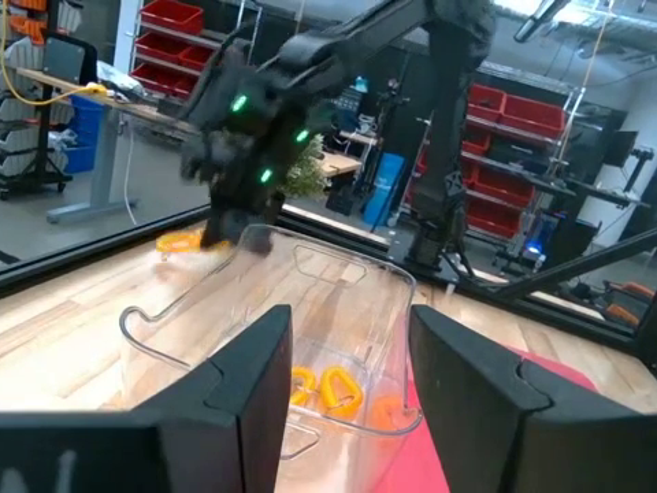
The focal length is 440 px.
Need depth of point <3, 67> from the camera. Use centimetres. Format: JSON
=> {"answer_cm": 226}
Distance, point <223, 356> to point <564, 182> in centimetres? Format: JSON
=> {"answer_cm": 398}
Calculate the distance from point <3, 67> to point <477, 382>. Use centimetres. Format: JSON
=> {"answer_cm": 295}
What is the distance between the camera and point <92, 48> in centimetres? Format: JSON
=> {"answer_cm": 227}
How far back from the lens is point <477, 382> in centimetres? Format: JSON
=> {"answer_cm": 7}
Depth order question: does point <25, 169> come after point <564, 182> going away from the camera? Format: JSON
=> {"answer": false}
